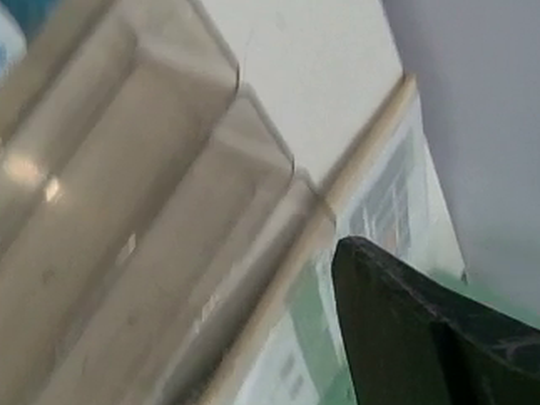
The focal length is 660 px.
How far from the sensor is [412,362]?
104 mm

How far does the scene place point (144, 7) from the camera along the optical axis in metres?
0.289

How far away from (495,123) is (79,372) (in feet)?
1.291

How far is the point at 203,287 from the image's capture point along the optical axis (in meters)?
0.422

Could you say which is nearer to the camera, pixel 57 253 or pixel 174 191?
pixel 57 253

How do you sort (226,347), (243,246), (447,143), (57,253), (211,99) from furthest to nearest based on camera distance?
(447,143)
(226,347)
(243,246)
(211,99)
(57,253)

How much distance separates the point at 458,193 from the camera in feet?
2.446

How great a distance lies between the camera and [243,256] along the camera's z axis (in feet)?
1.461

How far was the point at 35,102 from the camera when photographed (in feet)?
0.856

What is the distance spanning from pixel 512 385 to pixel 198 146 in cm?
29.7

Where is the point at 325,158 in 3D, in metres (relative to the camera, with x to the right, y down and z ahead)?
(0.039, -0.032, 0.486)

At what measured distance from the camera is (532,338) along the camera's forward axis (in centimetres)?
9.2

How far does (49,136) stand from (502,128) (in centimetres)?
41.3

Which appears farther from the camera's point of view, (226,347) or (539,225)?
(539,225)

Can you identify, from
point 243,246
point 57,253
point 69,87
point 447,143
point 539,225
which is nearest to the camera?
point 69,87

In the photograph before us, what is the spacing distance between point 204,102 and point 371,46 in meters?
0.176

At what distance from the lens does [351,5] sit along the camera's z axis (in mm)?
434

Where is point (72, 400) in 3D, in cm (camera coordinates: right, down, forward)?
(-11.0, 11.1, 36.0)

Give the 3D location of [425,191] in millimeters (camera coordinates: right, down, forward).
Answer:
(151, -12, 678)

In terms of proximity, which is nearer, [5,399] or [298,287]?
[5,399]

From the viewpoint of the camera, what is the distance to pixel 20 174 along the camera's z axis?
269 millimetres

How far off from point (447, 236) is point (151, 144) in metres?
0.565

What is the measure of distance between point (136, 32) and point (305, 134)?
0.183m
